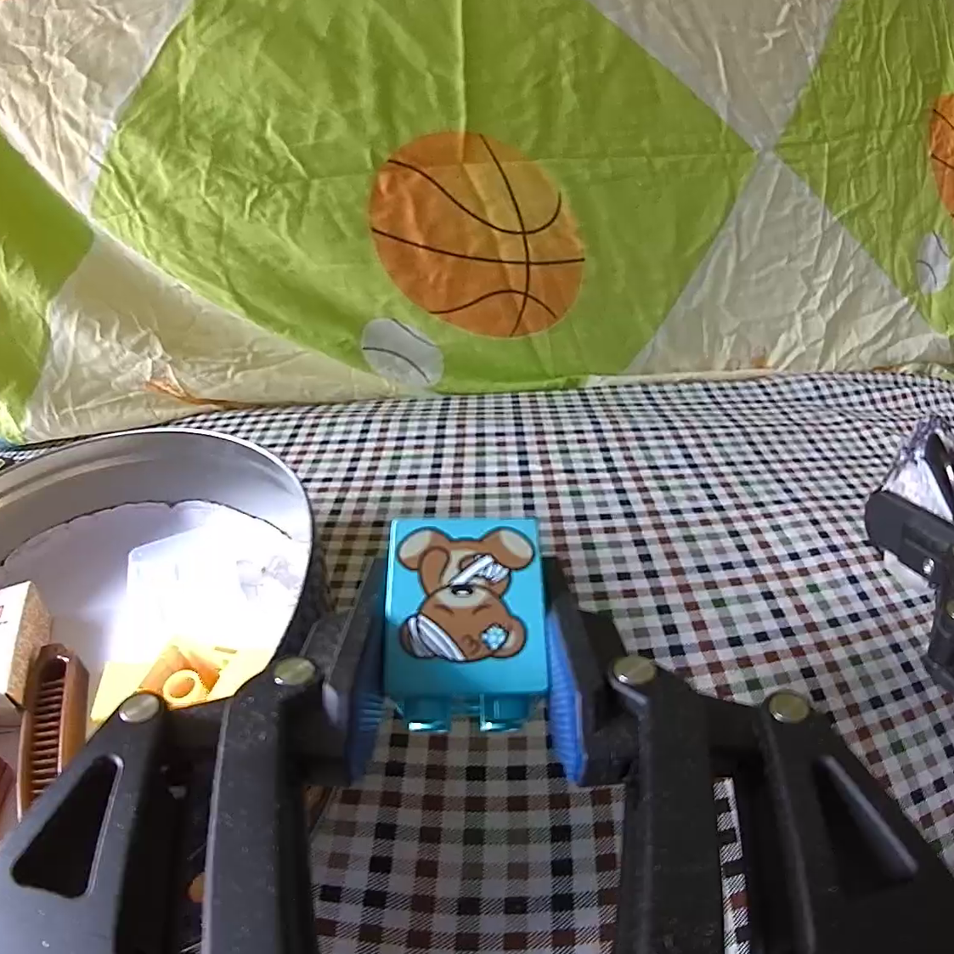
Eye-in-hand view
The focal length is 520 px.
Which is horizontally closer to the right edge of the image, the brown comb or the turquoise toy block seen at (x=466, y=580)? the turquoise toy block
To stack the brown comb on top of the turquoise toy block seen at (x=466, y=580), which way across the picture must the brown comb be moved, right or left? right
